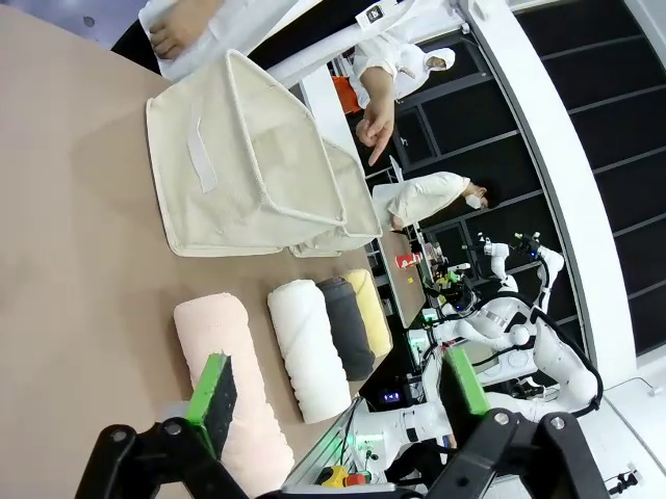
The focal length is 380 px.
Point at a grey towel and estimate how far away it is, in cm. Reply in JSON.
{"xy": [348, 327], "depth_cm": 69.7}
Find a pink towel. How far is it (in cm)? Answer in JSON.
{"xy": [211, 322], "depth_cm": 34.9}
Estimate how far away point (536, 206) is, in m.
3.71
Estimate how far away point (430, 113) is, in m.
3.92
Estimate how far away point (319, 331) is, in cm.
54.4
